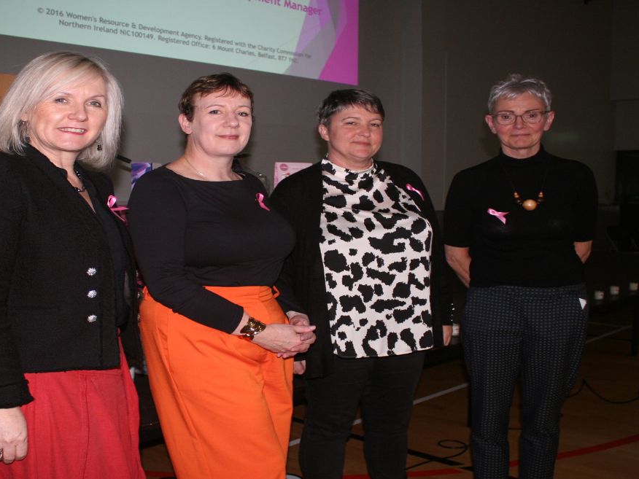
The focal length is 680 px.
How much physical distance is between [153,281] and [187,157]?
1.30 feet

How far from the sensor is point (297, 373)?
2166mm

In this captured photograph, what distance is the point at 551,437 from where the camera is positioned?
2327 mm

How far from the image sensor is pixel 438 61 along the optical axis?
6976 millimetres

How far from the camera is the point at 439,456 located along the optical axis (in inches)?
130

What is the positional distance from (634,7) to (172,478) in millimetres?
10192

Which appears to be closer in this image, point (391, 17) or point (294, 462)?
point (294, 462)

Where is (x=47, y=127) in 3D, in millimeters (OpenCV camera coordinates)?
(-575, -236, 1401)

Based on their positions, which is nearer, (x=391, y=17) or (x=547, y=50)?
(x=391, y=17)

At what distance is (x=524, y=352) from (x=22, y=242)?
5.50ft

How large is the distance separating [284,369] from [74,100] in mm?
923

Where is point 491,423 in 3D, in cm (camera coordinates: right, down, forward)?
(58, 62, 235)

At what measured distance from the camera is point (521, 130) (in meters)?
2.32

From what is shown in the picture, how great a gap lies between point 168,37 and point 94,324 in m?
3.61

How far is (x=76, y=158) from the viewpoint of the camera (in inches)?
62.8

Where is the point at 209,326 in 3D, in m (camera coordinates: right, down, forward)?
(-0.27, 0.22, 1.68)

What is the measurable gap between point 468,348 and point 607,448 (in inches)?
61.5

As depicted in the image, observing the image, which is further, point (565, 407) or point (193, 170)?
point (565, 407)

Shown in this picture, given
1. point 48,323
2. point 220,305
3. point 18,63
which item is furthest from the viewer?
point 18,63

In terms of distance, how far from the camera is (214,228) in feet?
5.65

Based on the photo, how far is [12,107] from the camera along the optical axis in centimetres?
138

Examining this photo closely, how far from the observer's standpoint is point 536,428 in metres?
2.32

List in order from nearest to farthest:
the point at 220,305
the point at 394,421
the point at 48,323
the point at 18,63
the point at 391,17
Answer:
the point at 48,323, the point at 220,305, the point at 394,421, the point at 18,63, the point at 391,17
